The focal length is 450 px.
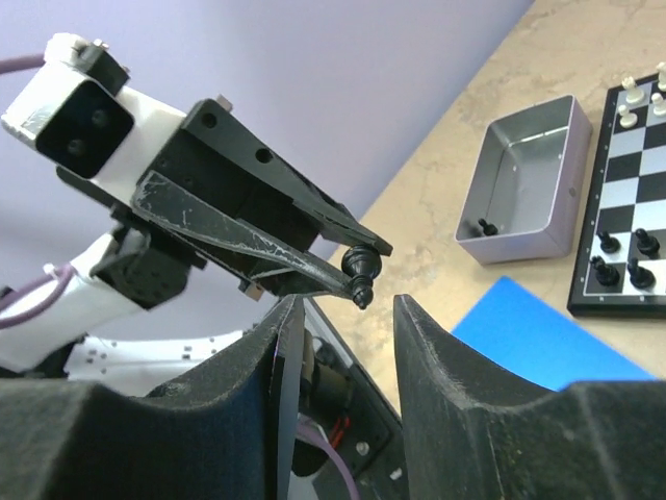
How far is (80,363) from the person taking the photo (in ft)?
1.578

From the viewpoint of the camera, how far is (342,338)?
64.8cm

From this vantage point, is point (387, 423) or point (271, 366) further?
point (387, 423)

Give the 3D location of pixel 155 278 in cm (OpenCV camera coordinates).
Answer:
(-13.7, 2.2, 35.6)

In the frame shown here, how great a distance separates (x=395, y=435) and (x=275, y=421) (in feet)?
1.419

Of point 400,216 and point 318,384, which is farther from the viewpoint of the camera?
point 400,216

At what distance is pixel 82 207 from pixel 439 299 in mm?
505

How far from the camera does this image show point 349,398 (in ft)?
1.774

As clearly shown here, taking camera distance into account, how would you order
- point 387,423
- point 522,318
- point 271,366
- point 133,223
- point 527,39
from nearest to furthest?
point 271,366
point 133,223
point 522,318
point 387,423
point 527,39

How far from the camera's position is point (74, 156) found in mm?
224

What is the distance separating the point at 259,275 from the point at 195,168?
67mm

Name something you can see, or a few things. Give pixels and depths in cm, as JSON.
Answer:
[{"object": "silver tray", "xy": [522, 182], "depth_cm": 54.6}]

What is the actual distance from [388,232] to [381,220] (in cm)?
3.9

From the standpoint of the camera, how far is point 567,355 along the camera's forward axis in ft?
1.259

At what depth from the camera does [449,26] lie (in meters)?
0.751

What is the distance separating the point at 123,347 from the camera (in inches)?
19.67

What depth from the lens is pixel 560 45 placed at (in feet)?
2.095

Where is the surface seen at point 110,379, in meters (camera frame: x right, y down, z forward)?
(-0.231, 0.135, 0.476)
